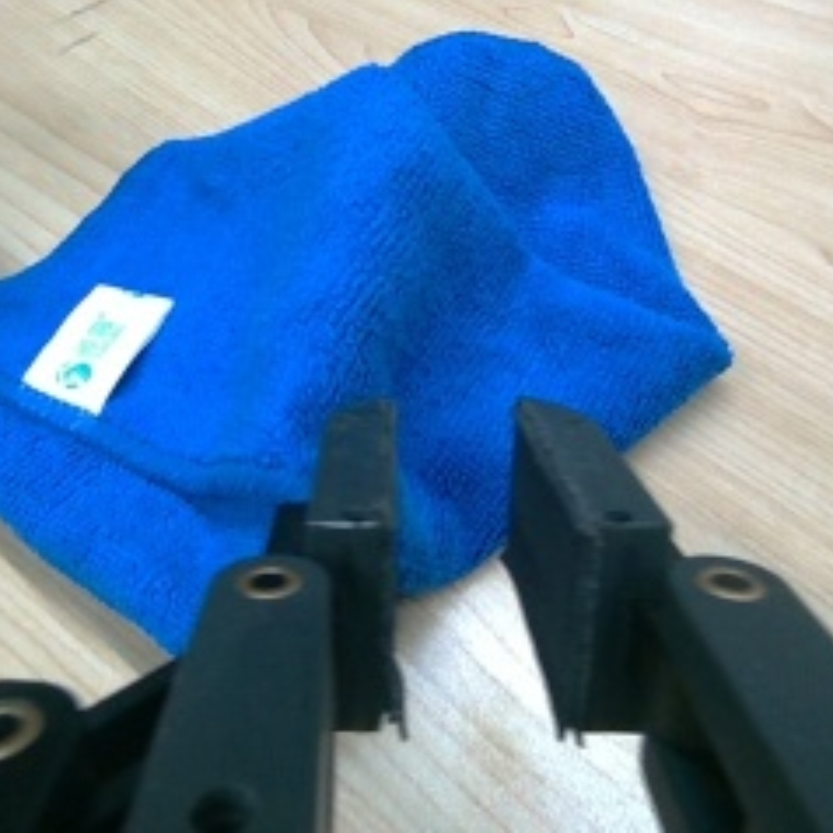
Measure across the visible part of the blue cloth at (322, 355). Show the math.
Physical size ≈ 17.5 cm
Edge pixels: (6, 519), (646, 189)
Size in the image = sqrt((646 - 6)^2 + (519 - 189)^2) = 720 px
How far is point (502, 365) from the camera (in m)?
0.168
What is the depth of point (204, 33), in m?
0.291
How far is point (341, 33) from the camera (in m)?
0.284
